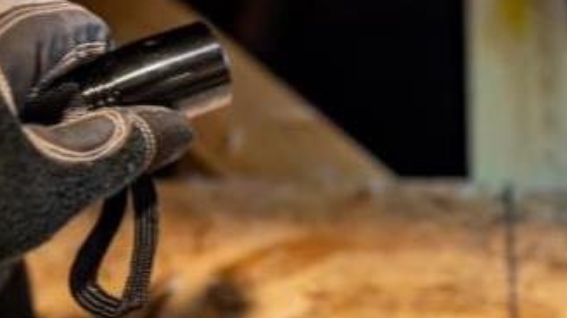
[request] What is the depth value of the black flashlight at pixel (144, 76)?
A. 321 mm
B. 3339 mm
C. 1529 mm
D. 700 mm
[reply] D.
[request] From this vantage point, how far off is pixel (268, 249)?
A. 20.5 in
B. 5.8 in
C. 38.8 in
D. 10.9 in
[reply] C.
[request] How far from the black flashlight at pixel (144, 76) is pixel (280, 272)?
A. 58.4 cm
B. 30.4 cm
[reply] B.
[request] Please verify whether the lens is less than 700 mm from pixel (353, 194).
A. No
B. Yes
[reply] A.
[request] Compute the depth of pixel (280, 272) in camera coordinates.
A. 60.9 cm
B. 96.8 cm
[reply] B.
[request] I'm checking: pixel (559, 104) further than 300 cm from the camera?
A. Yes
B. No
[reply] B.
